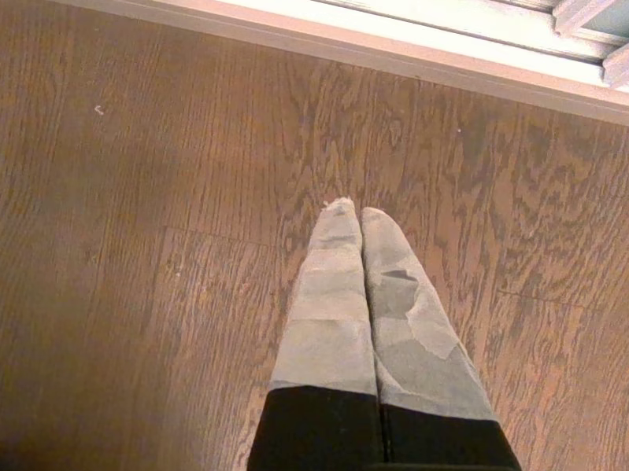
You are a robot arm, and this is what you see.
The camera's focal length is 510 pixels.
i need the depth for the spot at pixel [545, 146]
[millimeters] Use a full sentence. From where the picture was taken, the spot at pixel [545, 146] is about 607 mm away.
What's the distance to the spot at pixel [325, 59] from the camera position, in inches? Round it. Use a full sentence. The camera sees the spot at pixel [325, 59] at a depth of 23 in.
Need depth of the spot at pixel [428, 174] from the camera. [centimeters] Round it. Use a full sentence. The distance from the camera to the spot at pixel [428, 174] is 60 cm.
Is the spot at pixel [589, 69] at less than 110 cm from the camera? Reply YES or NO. YES
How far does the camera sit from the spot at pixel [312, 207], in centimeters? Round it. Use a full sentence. The spot at pixel [312, 207] is at a depth of 59 cm.
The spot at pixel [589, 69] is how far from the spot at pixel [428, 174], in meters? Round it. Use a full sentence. The segment joining the spot at pixel [428, 174] and the spot at pixel [589, 69] has a length of 0.20 m.
